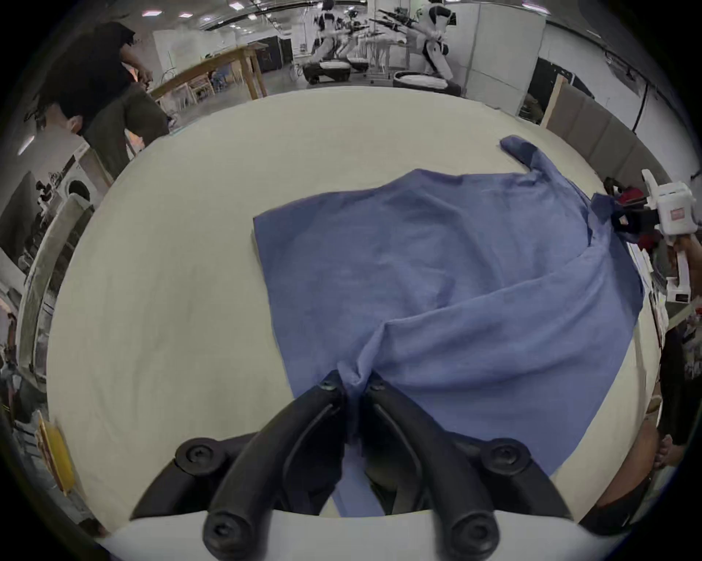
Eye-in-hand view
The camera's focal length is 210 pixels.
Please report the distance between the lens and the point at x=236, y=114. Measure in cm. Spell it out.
Forty-one centimetres.
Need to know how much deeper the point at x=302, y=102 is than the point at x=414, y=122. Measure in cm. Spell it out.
Eight centimetres.
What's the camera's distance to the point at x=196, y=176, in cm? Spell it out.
Twenty-five centimetres.
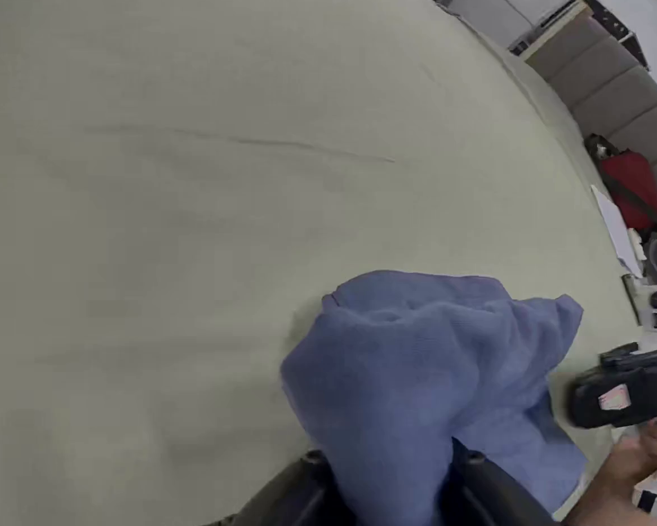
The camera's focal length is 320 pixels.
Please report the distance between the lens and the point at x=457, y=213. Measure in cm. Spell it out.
Twenty-seven centimetres.
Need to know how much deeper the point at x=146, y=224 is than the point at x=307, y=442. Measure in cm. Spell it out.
Two centimetres.
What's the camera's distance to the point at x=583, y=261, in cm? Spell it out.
Thirty-six centimetres.
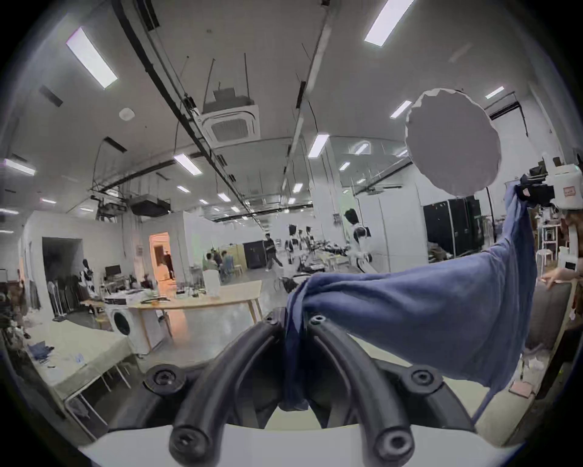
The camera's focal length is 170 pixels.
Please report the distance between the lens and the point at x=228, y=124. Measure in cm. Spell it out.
Two hundred thirty-eight centimetres.
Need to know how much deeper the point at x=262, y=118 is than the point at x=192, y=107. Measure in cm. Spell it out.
One hundred twenty-seven centimetres.
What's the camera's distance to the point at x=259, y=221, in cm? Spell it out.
Eight hundred forty centimetres.
